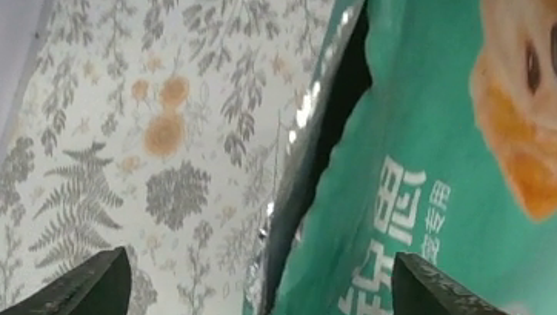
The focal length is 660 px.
**Question:** How far is it from the surface at x=90, y=145 over to the surface at x=357, y=151?
**Answer:** I get 0.527 m.

**Question:** How far is it from the surface at x=465, y=172 over to the surface at x=285, y=89?
**Answer:** I get 0.384 m.

**Question:** How far is it from the surface at x=11, y=231 over to the surface at x=56, y=198?
**Answer:** I get 0.056 m.

**Question:** I'd like to know which is nearer the camera: the surface at x=465, y=172 or the surface at x=90, y=145.
**Answer:** The surface at x=465, y=172 is the nearer one.

**Question:** depth from camera for the surface at x=285, y=89
**Answer:** Roughly 0.554 m from the viewpoint.

